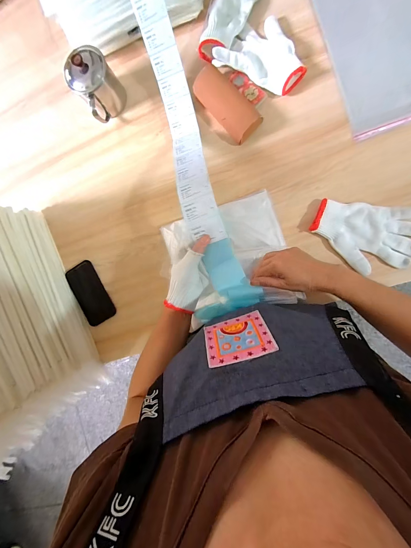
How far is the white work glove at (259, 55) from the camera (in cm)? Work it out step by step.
Edge pixels: (244, 26), (290, 91)
Real span across the line of sight ~ 15.8 cm
Span in pixels = sqrt((290 - 244)**2 + (91 - 26)**2) = 80 px
Focal length ~ 240 px
Depth = focal length * real span / span in pixels = 240 * 15.8 / 80 = 47.4 cm
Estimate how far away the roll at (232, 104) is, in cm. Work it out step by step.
Edge pixels: (197, 74), (252, 133)
Real span across the line of sight ~ 16.3 cm
Span in pixels = sqrt((252 - 197)**2 + (133 - 74)**2) = 81 px
Depth = focal length * real span / span in pixels = 240 * 16.3 / 81 = 48.3 cm
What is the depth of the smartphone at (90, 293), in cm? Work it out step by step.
Edge pixels: (75, 265), (105, 321)
Real span across the line of sight ~ 15.6 cm
Span in pixels = sqrt((105 - 75)**2 + (321 - 265)**2) = 64 px
Depth = focal length * real span / span in pixels = 240 * 15.6 / 64 = 58.5 cm
